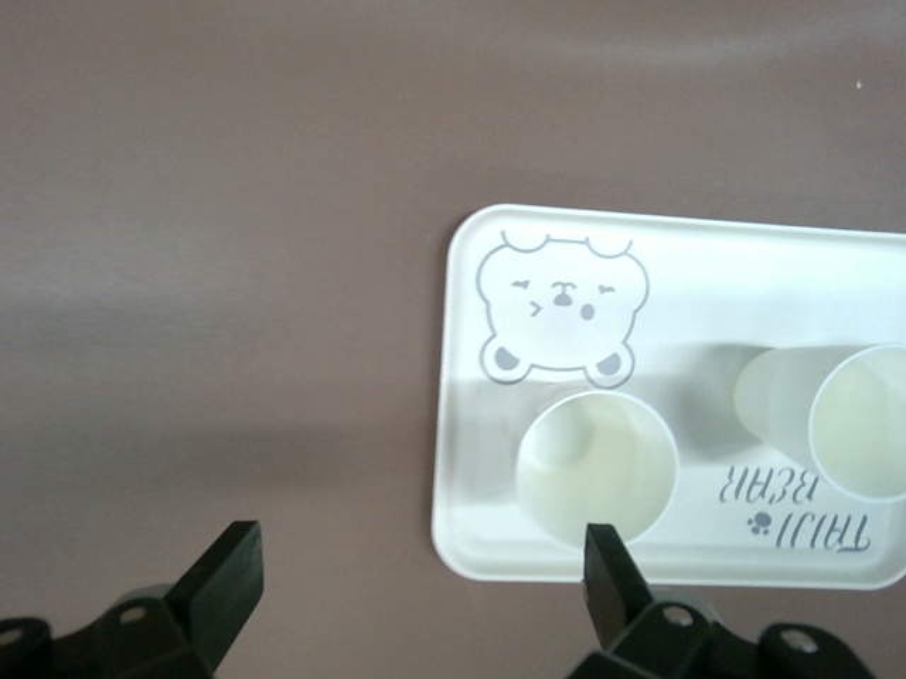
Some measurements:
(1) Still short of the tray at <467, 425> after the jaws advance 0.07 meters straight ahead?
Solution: Yep
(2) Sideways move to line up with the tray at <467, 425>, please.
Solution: The TCP must translate sideways to align with the tray at <467, 425>, by 1.6 centimeters to the right.
